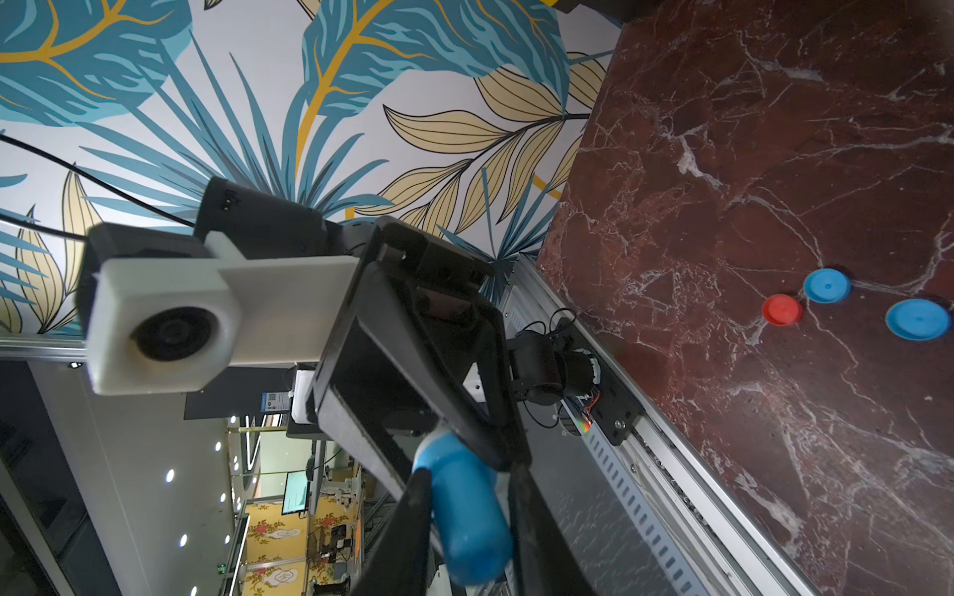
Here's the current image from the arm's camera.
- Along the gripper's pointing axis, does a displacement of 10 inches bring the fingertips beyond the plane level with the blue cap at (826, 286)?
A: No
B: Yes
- B
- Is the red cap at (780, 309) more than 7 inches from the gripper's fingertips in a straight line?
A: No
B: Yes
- B
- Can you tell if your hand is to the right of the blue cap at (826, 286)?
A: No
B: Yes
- A
